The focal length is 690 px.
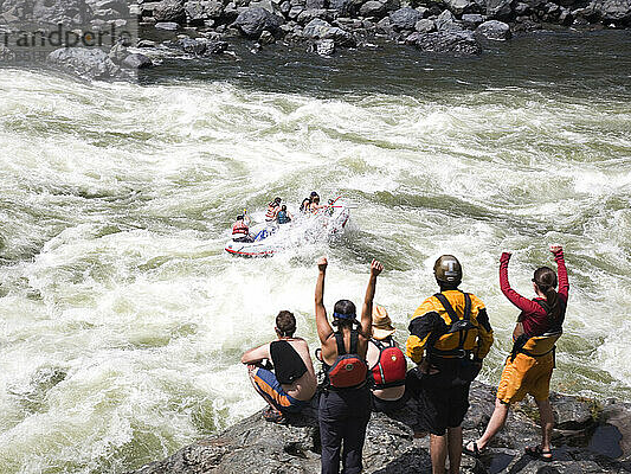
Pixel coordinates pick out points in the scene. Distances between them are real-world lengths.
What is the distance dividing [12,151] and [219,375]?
9.48 metres

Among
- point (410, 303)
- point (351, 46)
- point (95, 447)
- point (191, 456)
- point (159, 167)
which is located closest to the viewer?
point (191, 456)

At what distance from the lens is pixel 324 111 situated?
64.1 ft

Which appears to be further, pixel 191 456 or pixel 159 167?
pixel 159 167

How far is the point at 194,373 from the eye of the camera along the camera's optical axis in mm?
8288

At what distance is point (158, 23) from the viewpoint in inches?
1231

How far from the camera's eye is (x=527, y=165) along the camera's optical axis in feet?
51.9

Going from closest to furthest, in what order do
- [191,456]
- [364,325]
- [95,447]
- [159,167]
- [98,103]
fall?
[364,325] < [191,456] < [95,447] < [159,167] < [98,103]

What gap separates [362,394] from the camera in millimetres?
4586

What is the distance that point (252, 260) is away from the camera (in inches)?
444

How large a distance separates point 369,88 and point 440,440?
19011 millimetres

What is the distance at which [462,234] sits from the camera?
40.5ft

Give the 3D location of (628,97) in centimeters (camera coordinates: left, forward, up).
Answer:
(-956, 2124, 425)

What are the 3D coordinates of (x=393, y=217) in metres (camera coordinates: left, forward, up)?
(-1.48, 13.12, 0.37)

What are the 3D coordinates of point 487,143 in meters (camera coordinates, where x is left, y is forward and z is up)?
(-4.22, 17.07, 2.28)

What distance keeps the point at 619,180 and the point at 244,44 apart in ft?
59.8

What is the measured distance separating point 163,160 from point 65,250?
490 centimetres

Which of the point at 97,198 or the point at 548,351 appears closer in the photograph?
the point at 548,351

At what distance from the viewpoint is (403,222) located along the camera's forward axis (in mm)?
12915

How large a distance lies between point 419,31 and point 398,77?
24.3 feet

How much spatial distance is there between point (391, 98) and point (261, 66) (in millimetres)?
6150

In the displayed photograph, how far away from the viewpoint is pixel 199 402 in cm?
772

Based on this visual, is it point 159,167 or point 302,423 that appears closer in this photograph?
point 302,423
